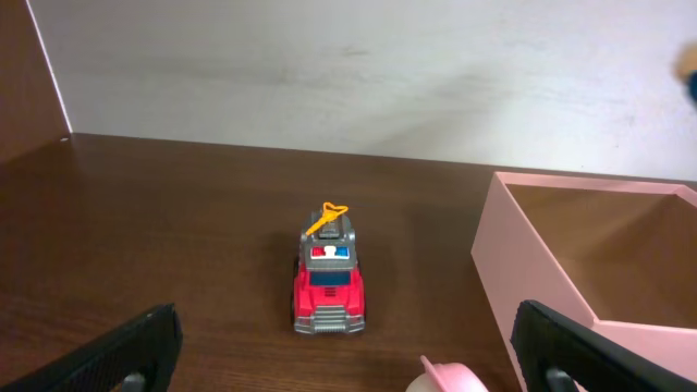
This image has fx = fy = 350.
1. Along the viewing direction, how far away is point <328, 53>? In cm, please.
55.9 centimeters
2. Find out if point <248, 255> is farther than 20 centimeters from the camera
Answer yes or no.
Yes
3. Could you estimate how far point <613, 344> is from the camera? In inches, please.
2.7 inches
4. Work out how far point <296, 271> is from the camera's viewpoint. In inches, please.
13.4 inches
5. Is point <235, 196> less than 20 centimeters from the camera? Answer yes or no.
No
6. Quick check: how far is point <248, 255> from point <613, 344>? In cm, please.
35.1 centimeters
